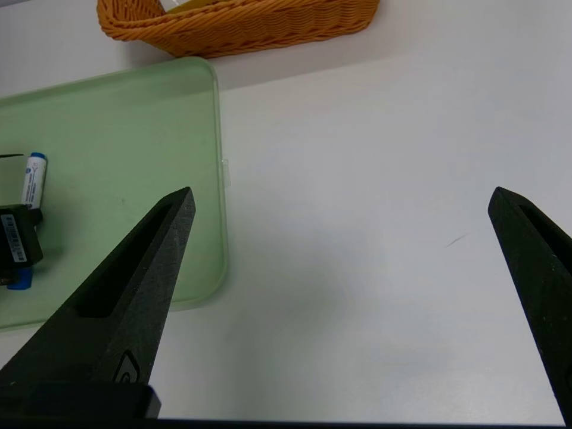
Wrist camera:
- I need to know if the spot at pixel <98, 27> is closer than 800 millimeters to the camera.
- Yes.
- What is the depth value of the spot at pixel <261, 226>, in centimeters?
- I'd estimate 36.3 centimeters.
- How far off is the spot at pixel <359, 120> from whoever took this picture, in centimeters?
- 38.2 centimeters or so.
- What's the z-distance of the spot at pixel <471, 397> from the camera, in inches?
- Approximately 11.2 inches.
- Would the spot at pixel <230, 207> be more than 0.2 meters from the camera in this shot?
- Yes.
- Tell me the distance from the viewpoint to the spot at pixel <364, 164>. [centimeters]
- Roughly 36.5 centimeters from the viewpoint.
